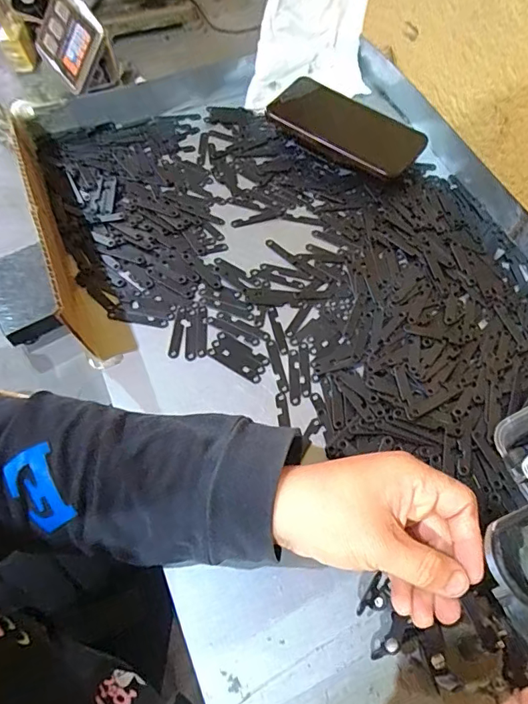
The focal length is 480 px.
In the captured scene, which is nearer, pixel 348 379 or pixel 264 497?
pixel 264 497

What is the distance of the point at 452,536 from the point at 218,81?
558 mm

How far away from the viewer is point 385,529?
23.4 centimetres

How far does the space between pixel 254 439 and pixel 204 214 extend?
28.7 centimetres

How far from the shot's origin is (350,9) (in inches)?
21.90

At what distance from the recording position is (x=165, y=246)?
473 millimetres

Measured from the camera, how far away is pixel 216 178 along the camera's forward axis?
0.53 metres

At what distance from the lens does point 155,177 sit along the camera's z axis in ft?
1.71

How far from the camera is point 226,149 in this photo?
1.798 ft

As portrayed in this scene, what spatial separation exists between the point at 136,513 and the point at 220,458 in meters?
0.06

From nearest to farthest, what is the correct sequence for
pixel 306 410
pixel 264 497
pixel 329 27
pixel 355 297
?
pixel 264 497 → pixel 306 410 → pixel 355 297 → pixel 329 27

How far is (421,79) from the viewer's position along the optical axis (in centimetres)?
170.3

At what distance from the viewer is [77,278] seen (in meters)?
0.46

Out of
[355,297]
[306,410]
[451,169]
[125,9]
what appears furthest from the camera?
[125,9]

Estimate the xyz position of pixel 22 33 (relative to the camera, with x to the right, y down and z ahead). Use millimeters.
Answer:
(-941, -1262, 2173)

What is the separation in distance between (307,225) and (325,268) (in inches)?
2.24

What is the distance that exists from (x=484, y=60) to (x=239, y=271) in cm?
150.8

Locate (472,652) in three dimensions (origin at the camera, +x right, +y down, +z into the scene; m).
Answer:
(0.123, 0.178, 0.256)

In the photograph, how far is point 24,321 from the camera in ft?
4.67

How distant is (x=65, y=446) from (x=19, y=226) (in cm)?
161.0

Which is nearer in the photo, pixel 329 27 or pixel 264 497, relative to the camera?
pixel 264 497

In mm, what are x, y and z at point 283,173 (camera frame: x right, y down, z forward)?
(25, -186, 522)

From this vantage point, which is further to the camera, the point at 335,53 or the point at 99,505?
the point at 335,53
